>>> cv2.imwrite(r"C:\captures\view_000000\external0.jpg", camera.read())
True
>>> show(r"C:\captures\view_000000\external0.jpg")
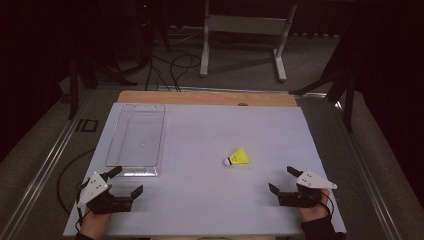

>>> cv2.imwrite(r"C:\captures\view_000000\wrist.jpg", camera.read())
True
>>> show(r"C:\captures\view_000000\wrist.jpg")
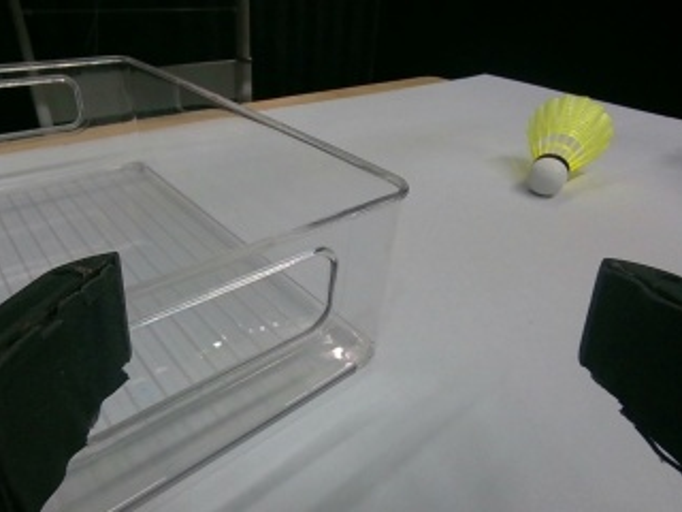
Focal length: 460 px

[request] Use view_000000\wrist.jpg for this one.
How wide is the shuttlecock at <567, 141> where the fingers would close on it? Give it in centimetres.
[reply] 5.7
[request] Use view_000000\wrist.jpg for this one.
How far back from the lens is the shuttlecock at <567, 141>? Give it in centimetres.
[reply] 34.4
